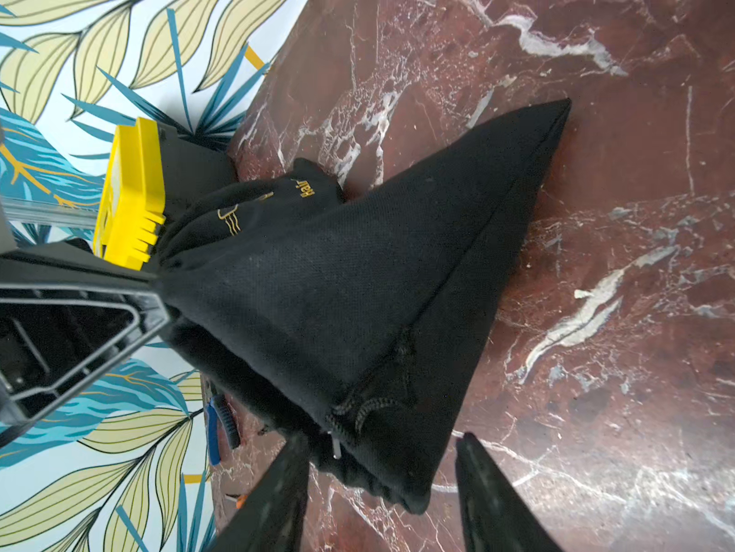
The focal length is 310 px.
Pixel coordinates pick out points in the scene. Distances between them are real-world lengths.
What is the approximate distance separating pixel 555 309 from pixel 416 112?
0.219 metres

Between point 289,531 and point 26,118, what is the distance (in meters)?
0.787

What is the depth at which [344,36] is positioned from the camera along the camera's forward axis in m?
0.398

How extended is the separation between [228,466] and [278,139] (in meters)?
0.564

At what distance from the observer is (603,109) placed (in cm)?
20.3

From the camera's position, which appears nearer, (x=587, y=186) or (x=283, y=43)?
(x=587, y=186)

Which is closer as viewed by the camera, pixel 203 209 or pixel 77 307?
pixel 77 307

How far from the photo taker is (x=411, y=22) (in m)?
0.321

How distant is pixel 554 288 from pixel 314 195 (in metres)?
0.229

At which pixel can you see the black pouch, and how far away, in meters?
(352, 286), 0.133 meters

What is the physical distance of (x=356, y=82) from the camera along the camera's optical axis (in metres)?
0.379

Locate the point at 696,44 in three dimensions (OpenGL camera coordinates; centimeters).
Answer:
(19.4, 12.7, -17.2)

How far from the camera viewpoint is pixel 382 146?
345 millimetres

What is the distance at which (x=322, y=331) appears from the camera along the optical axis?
0.426 ft

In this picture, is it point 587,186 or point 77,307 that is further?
point 587,186

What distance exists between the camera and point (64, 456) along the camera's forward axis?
0.594 metres

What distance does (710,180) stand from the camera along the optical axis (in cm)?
16.7

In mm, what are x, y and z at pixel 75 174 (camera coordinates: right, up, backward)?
(-602, 196, -660)
